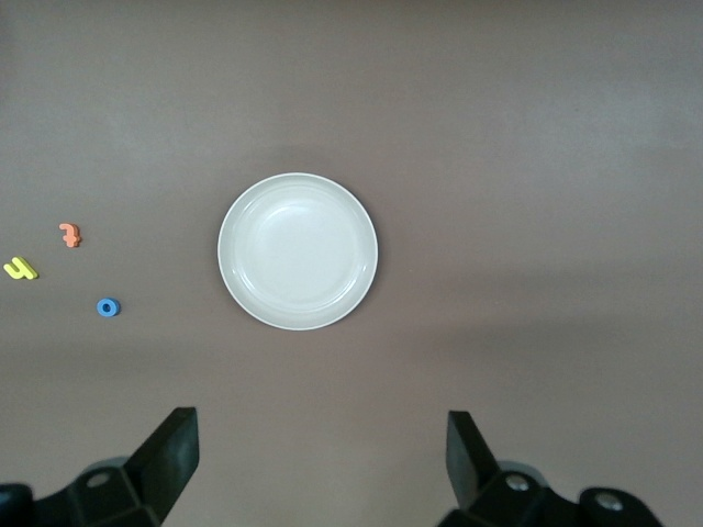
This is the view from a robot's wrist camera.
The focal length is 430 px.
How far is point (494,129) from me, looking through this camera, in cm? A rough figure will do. 53 centimetres
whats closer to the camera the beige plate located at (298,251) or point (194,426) point (194,426)
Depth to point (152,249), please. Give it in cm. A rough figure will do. 55 centimetres
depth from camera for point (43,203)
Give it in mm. 538 millimetres
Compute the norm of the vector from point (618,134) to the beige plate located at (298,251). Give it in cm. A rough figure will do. 44 centimetres
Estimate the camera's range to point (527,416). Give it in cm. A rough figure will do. 60 centimetres
